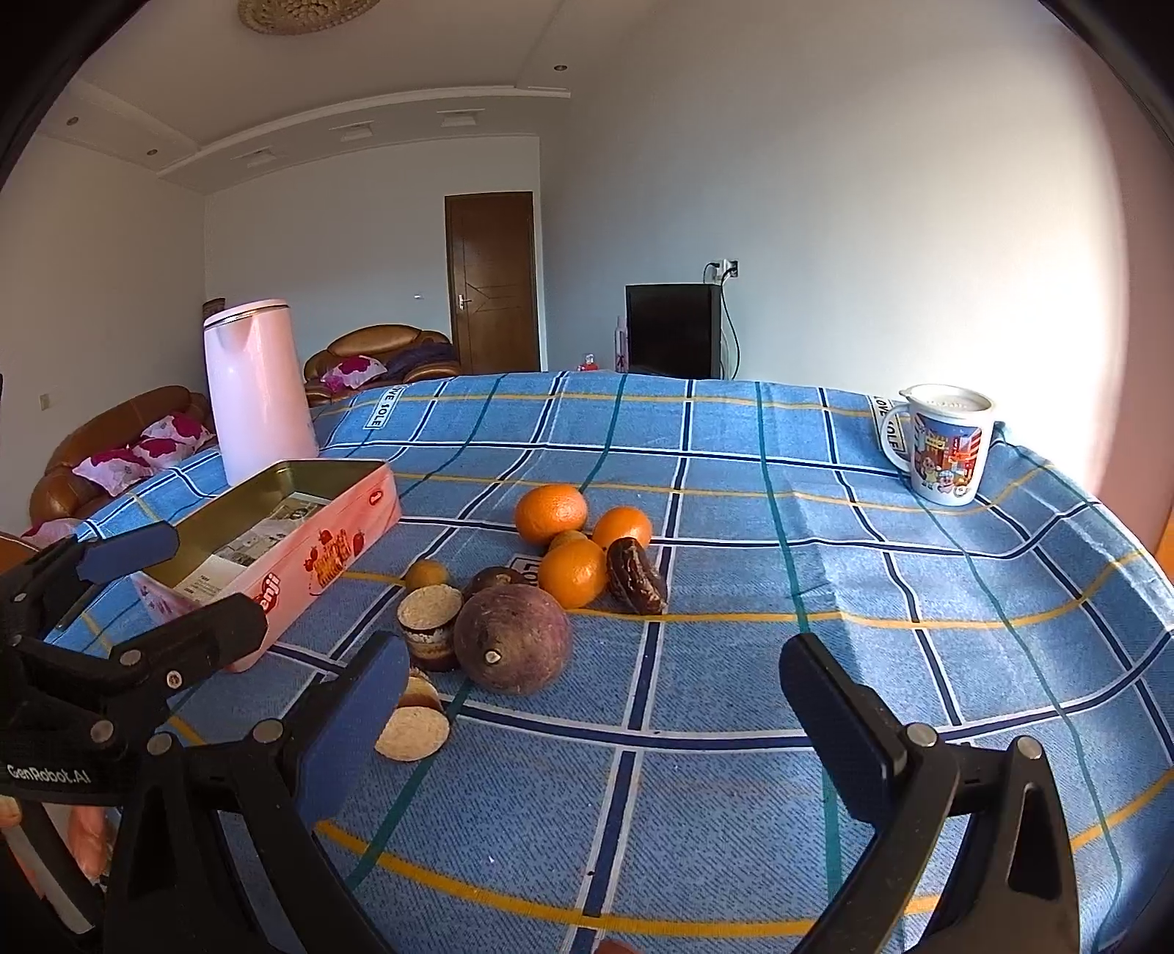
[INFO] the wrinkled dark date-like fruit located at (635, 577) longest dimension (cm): 4.3
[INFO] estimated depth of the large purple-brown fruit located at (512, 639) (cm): 16.6
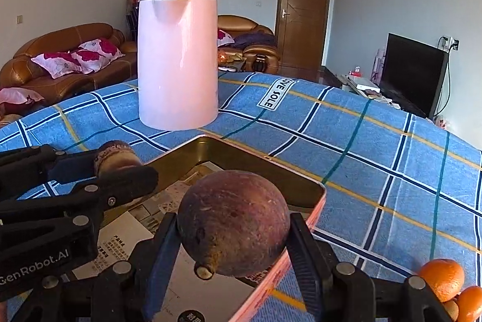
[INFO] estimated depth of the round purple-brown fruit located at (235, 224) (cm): 9.2
